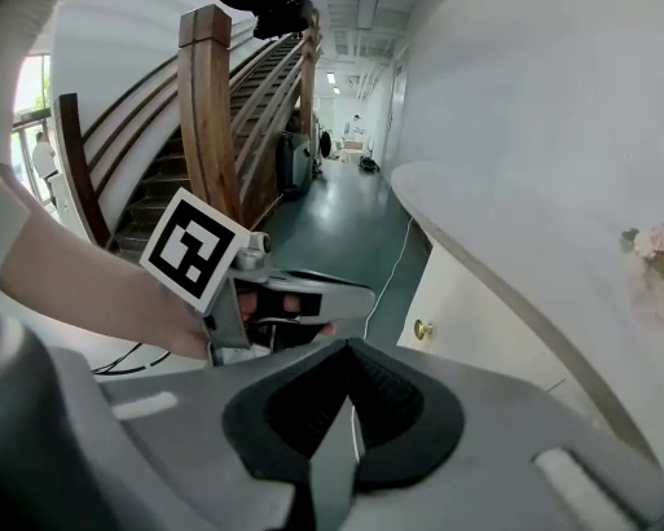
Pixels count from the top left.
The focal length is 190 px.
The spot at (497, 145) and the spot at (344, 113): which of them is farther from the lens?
spot at (344, 113)
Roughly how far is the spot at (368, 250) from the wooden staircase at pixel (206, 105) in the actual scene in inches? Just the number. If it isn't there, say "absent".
52.8
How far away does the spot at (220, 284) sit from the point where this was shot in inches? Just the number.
4.9
